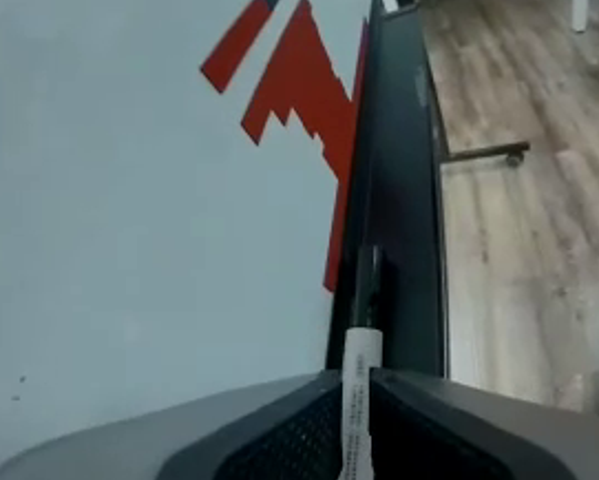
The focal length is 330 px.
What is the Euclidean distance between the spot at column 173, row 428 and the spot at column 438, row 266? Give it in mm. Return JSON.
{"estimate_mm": 116}
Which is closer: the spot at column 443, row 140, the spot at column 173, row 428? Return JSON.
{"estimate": "spot at column 173, row 428"}
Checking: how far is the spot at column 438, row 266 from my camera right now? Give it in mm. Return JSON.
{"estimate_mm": 138}
